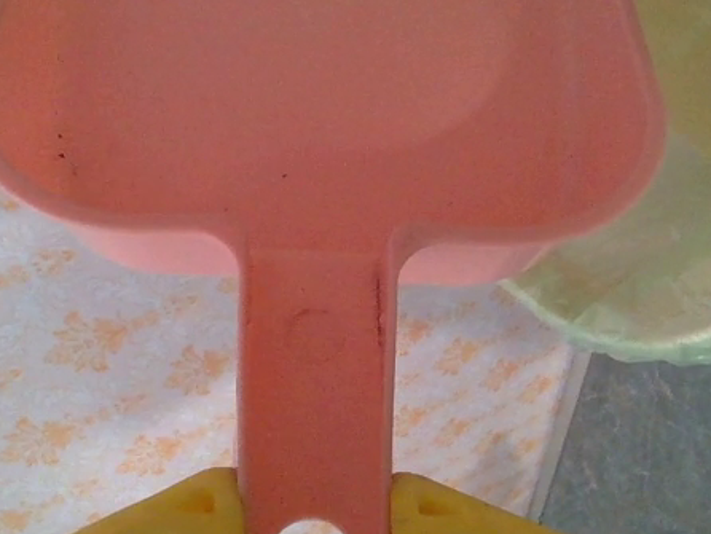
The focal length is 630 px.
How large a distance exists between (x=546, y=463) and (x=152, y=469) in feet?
1.972

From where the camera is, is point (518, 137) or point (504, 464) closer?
point (518, 137)

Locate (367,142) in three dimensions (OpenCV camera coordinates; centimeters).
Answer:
(0.3, -2.9, 14.8)

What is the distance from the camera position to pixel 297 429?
93mm

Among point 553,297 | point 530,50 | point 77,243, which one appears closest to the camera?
point 530,50

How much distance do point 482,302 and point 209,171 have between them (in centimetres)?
48.7

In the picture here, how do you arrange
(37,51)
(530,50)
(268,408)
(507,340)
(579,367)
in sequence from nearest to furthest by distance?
(268,408), (37,51), (530,50), (507,340), (579,367)

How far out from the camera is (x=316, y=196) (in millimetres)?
144

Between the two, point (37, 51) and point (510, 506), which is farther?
point (510, 506)

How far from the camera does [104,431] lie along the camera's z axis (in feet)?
1.500

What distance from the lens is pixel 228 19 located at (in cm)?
15.3

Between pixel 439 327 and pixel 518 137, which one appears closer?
pixel 518 137

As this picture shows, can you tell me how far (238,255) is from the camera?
0.331 ft

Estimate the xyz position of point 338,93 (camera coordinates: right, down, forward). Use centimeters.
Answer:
(-0.4, -4.2, 15.0)

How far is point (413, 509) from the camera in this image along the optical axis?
0.254ft

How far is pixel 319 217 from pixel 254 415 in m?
0.061

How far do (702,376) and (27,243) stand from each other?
0.563 m

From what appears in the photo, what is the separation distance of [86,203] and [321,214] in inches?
2.08

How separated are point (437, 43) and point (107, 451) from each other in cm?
43.1

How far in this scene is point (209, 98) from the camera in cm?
14.8

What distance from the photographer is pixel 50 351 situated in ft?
1.282

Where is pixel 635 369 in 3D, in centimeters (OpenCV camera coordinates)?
(28.8, 10.6, 65.5)

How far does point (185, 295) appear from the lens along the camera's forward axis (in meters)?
0.420
